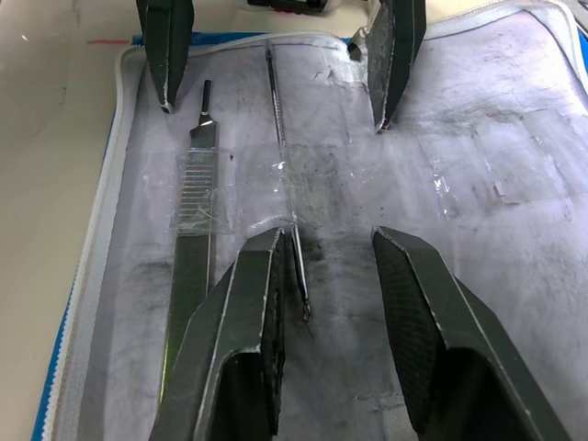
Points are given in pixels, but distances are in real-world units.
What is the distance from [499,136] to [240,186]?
0.091 meters

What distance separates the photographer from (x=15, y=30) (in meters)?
0.149

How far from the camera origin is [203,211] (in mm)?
106

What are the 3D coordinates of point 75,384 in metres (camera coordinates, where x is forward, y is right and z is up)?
(0.080, -0.049, -0.038)

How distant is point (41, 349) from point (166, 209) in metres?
0.046

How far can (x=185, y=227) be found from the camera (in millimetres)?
103

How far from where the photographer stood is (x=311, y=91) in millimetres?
134

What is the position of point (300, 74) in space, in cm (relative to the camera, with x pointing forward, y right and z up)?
(13.8, 0.3, 5.5)

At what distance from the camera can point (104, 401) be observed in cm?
7.9

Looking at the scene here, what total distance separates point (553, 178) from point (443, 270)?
0.240 feet

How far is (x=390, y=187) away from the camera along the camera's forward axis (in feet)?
0.371

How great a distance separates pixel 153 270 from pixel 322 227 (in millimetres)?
48

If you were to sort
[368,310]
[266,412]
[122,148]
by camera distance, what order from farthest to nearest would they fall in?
[122,148] → [368,310] → [266,412]

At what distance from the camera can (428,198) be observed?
11.1cm

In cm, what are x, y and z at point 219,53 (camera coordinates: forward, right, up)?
(14.2, -3.0, 6.5)

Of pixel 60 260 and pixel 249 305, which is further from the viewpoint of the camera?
pixel 60 260

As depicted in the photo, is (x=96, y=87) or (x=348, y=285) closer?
(x=348, y=285)

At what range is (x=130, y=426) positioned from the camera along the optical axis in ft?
0.252

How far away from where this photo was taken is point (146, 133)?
11.9cm

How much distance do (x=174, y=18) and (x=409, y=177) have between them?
0.094m

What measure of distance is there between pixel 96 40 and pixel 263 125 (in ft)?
0.286

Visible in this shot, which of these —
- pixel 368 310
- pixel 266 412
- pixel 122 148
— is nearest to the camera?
pixel 266 412

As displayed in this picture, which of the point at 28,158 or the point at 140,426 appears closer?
the point at 140,426
